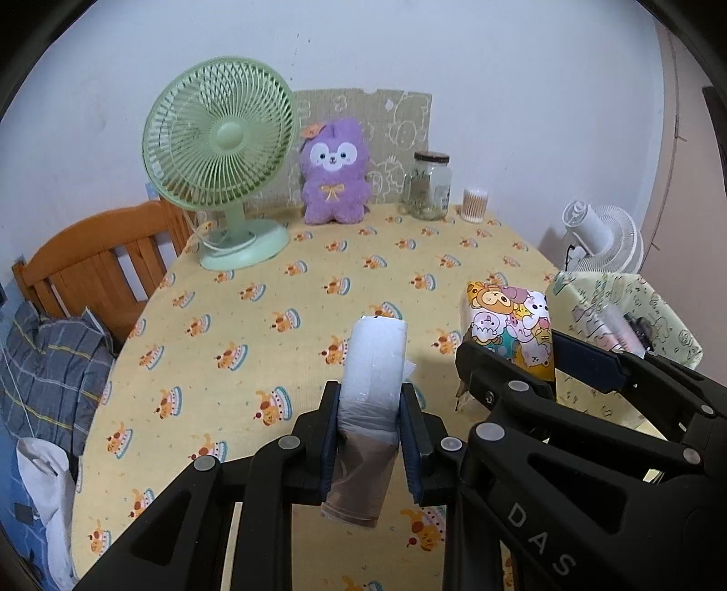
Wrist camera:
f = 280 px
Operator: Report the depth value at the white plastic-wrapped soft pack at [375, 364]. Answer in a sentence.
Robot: The camera sees the white plastic-wrapped soft pack at [375, 364] at a depth of 115 millimeters.
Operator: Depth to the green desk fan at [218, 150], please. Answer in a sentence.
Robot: In this image, the depth of the green desk fan at [218, 150] is roughly 256 millimeters.
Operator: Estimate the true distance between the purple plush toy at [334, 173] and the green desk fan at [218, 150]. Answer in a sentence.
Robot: Measured in 3D, the distance from the purple plush toy at [334, 173] to the green desk fan at [218, 150] is 256 millimeters.
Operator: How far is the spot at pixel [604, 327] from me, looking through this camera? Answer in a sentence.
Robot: The estimated depth of the spot at pixel [604, 327] from the camera is 163 millimeters.
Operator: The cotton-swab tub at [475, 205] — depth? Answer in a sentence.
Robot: The range from the camera to the cotton-swab tub at [475, 205] is 538 millimeters.
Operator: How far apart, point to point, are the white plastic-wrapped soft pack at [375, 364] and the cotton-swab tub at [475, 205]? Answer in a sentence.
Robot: The vector from the white plastic-wrapped soft pack at [375, 364] to the cotton-swab tub at [475, 205] has a length of 550 millimeters.
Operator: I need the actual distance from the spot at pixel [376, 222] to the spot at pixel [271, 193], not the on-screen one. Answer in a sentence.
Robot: A string stretched from the spot at pixel [376, 222] to the spot at pixel [271, 193] would measure 259 millimeters.
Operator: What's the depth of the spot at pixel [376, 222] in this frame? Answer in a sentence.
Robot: The distance from the camera to the spot at pixel [376, 222] is 533 millimeters.
